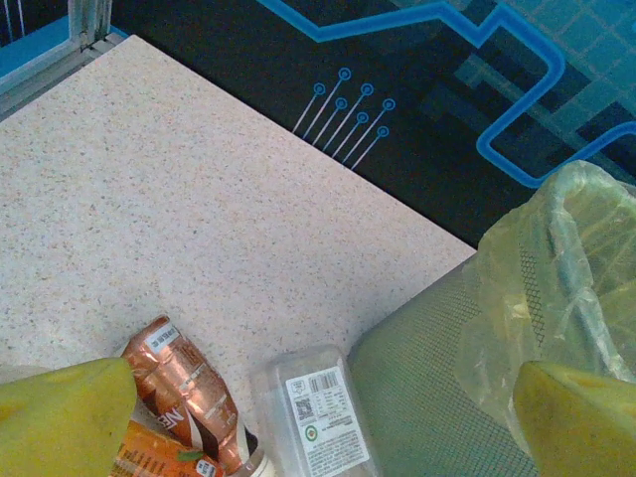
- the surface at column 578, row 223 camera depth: 343 mm
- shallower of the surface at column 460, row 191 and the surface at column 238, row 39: the surface at column 238, row 39
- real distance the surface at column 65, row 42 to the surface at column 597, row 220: 654 mm
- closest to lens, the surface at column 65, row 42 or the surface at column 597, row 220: the surface at column 597, row 220
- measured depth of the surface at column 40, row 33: 482 mm
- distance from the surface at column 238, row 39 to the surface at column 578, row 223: 463 mm
